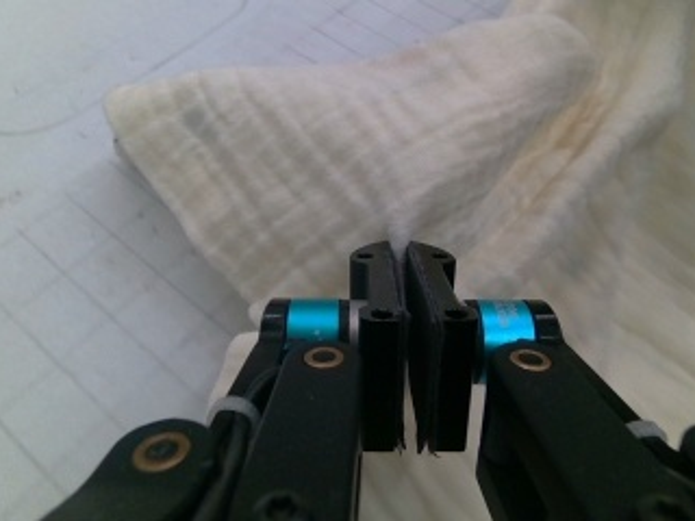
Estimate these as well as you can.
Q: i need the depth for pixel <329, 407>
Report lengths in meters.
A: 0.06 m
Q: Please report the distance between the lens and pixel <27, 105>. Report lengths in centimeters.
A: 19 cm
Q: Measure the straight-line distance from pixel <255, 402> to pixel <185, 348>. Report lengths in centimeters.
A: 9 cm
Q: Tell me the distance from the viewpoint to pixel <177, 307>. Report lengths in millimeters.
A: 153 mm
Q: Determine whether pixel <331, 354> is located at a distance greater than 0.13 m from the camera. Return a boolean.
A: false
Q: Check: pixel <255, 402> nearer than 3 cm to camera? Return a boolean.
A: false
